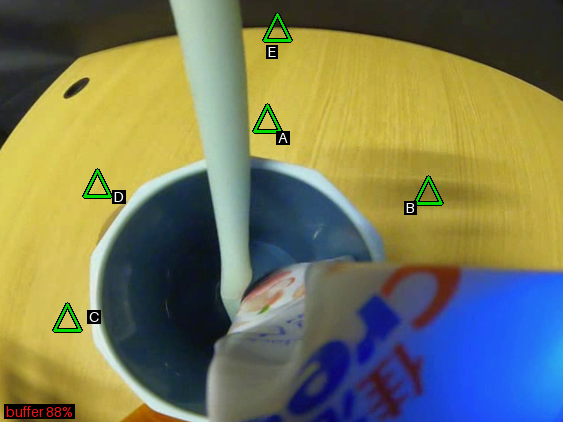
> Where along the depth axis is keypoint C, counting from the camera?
209 millimeters
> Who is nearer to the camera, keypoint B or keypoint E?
Keypoint B
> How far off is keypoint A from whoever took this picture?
278 millimeters
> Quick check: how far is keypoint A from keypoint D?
201 millimeters
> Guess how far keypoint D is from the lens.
271 millimeters
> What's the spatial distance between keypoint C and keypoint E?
504 millimeters
